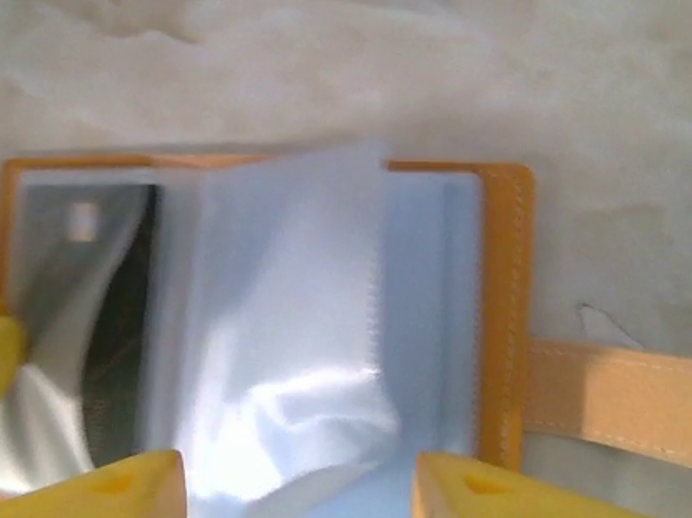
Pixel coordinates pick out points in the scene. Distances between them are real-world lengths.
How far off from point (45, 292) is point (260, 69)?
0.292 feet

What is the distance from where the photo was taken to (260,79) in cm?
18.6

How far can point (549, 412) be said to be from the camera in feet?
0.498

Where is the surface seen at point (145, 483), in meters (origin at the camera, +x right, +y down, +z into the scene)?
(-0.024, 0.027, 0.078)

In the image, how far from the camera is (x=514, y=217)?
0.160 meters

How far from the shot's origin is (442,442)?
154 millimetres

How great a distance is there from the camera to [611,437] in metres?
0.143

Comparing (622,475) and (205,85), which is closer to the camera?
(622,475)

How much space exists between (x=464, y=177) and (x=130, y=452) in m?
0.110

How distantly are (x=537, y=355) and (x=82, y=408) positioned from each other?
0.383 ft

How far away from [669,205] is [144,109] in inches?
5.72

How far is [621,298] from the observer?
15.8 cm

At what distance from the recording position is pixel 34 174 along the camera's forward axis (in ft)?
0.630

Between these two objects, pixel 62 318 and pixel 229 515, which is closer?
pixel 229 515

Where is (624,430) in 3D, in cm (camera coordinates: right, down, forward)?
(5.7, 3.5, 14.0)

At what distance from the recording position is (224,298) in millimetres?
161

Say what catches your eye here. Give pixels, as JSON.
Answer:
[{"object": "loose pages", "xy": [280, 330]}]

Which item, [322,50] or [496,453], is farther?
[322,50]
